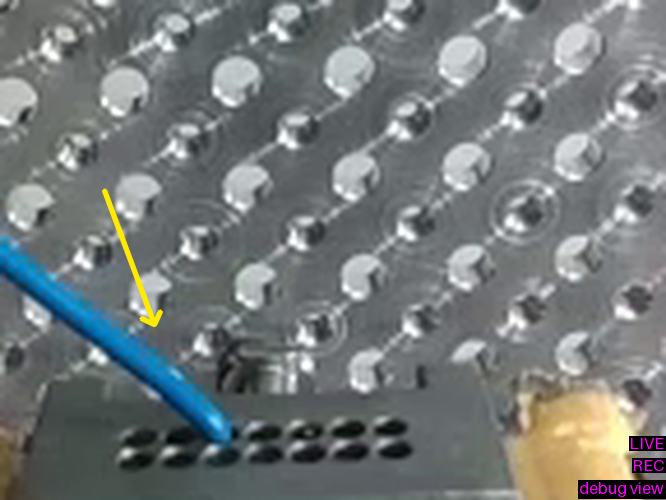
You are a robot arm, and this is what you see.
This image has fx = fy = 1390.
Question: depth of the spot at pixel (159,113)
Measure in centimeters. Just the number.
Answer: 24.7

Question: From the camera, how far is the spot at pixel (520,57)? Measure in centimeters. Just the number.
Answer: 24.9

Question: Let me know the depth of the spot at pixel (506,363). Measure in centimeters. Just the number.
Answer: 27.4

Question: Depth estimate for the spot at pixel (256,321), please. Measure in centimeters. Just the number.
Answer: 26.5

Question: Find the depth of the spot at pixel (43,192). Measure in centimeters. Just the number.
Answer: 25.0

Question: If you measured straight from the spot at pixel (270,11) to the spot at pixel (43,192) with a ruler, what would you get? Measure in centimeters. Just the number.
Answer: 5.3

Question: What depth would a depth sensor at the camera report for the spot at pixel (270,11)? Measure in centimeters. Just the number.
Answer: 24.1

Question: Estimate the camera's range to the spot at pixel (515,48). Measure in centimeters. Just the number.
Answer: 24.8

